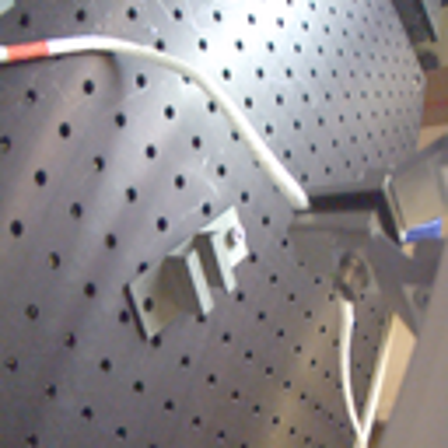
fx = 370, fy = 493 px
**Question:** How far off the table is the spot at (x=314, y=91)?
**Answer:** 0.0 inches

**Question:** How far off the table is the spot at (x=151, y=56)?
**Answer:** 0.7 inches

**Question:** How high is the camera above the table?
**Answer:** 8.2 inches

